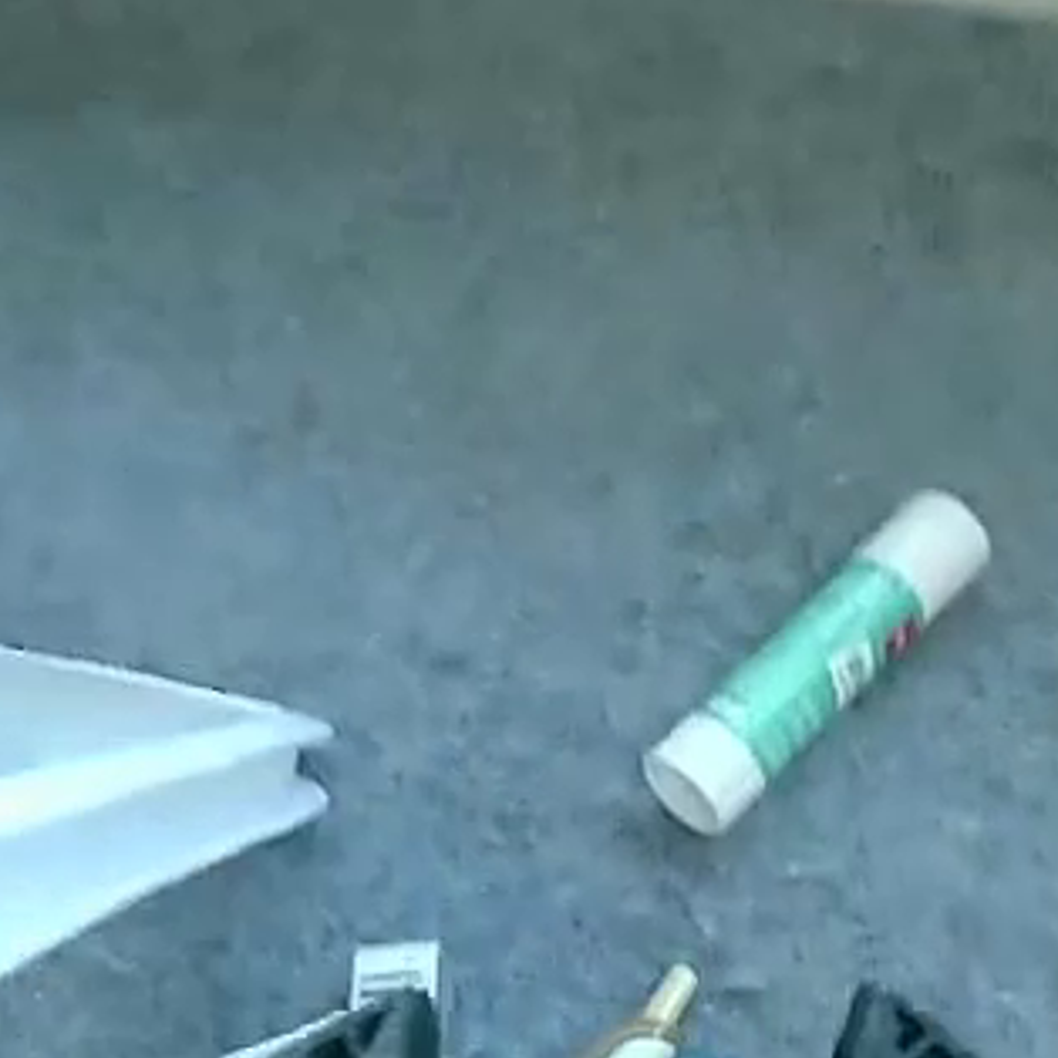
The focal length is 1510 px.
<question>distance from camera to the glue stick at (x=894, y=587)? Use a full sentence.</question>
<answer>The glue stick at (x=894, y=587) appears at a camera distance of 292 mm.</answer>
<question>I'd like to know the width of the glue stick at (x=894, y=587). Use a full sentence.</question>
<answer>A grasp on the glue stick at (x=894, y=587) requires a jaw opening of about 18 mm.</answer>
